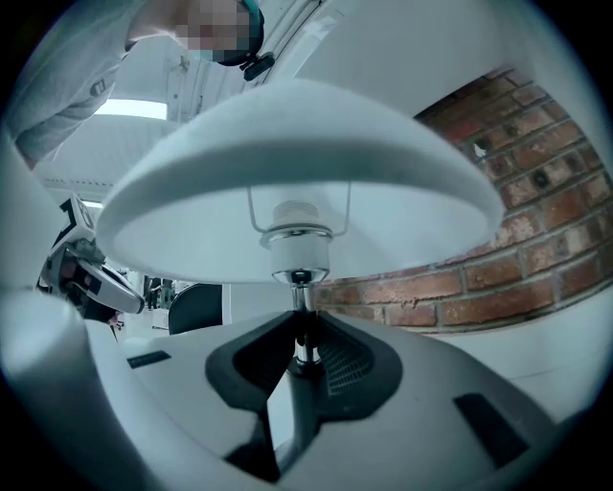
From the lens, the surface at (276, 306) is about 328 millimeters away.
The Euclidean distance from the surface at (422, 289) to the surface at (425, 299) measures 23 millimeters.
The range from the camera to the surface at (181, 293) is 423 millimeters.
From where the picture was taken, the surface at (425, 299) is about 237 millimeters away.
